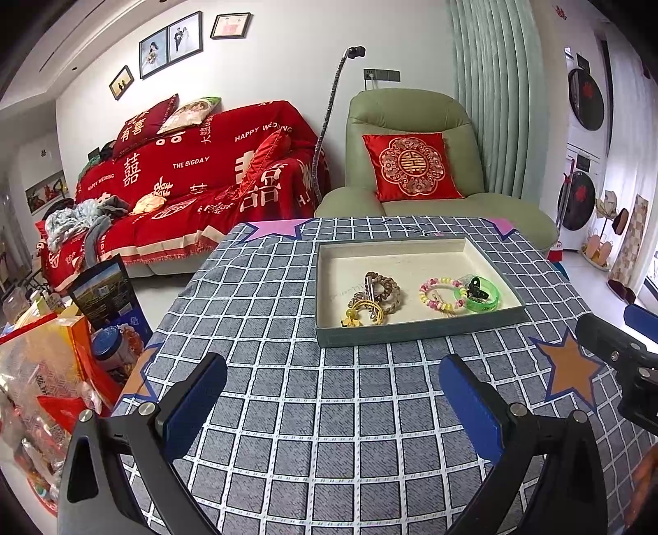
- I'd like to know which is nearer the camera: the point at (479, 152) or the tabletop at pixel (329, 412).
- The tabletop at pixel (329, 412)
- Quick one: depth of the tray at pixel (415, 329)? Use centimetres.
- ~28.3 centimetres
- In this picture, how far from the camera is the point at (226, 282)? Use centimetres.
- ~42.6 centimetres
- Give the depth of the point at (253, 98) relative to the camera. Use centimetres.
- ~141.9 centimetres
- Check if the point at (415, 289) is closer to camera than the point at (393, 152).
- Yes
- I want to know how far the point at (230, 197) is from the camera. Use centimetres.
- ~114.4 centimetres
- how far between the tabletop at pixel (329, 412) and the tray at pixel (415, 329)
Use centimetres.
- ~13.6 centimetres
